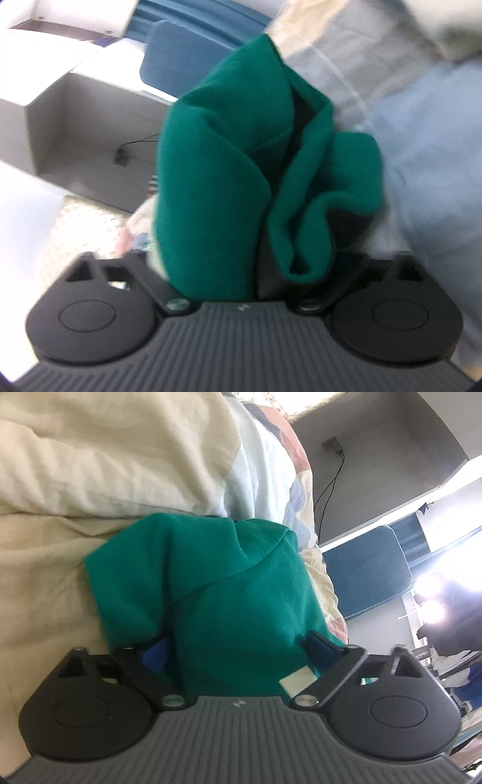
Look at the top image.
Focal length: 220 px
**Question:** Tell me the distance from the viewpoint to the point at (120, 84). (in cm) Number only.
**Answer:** 97.5

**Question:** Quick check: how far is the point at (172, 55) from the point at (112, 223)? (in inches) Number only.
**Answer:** 35.1

